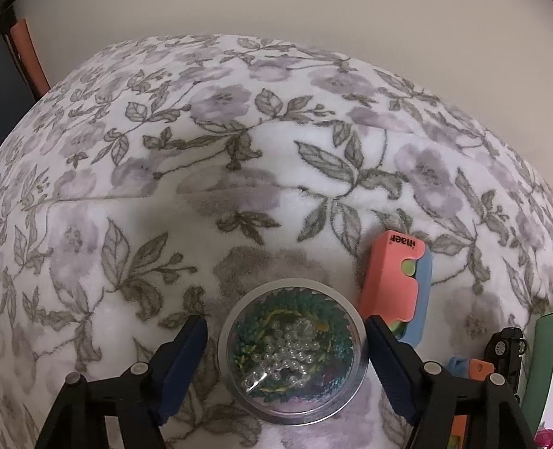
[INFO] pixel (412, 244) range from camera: 135 mm
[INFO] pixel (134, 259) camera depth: 146 mm
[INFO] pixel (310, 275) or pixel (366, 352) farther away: Pixel (310, 275)
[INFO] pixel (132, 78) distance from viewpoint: 268 mm
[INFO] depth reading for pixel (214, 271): 145 mm
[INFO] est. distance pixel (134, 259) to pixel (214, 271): 59 mm
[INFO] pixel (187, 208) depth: 162 mm
